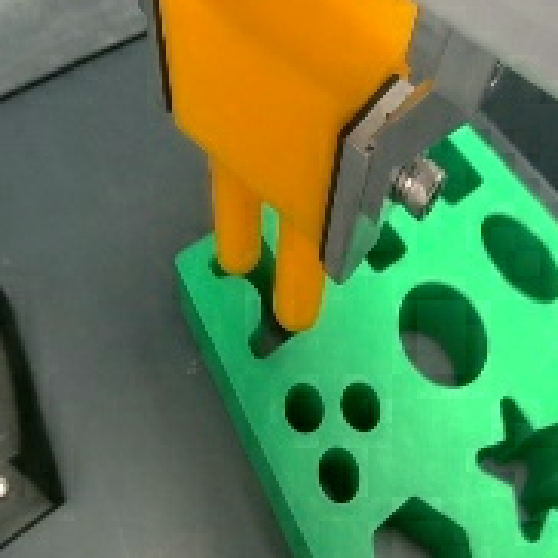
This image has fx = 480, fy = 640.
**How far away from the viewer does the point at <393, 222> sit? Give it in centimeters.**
That's 32.6cm.

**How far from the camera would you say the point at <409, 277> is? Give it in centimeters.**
Its depth is about 30.9cm.

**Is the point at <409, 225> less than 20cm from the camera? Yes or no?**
No

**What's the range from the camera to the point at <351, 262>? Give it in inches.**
Depth: 5.5in.

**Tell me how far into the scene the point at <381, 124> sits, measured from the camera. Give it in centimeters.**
Looks like 11.2cm.

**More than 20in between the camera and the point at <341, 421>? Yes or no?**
No

